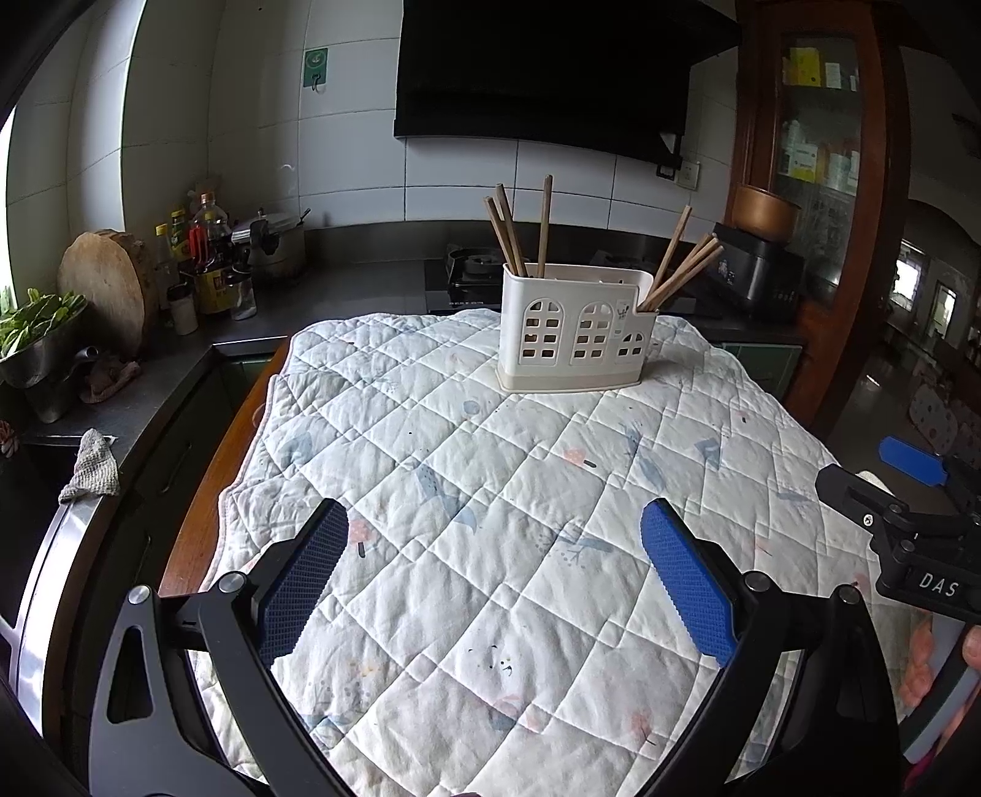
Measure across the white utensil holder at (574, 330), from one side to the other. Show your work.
Real size ≈ 15.8 cm
Opposite edges: (577, 265), (577, 391)
Apparent size = 391 - 265 = 126 px
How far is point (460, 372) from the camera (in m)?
0.49
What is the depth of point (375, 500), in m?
0.31
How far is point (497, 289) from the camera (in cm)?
84.5
